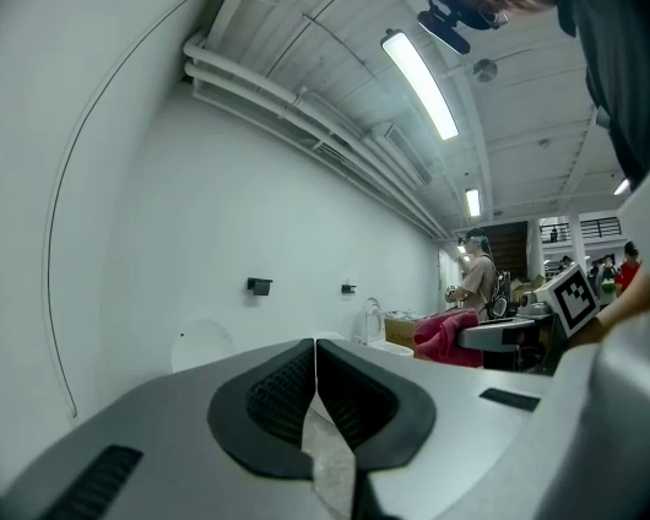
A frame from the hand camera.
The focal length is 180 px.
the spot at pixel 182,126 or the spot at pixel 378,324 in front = spot at pixel 182,126
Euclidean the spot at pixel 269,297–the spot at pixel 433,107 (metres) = 2.17
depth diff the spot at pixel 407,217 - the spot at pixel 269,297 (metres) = 1.91
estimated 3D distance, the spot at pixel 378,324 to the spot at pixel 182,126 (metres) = 2.82
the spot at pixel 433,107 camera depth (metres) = 1.18
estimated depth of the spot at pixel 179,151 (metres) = 1.03
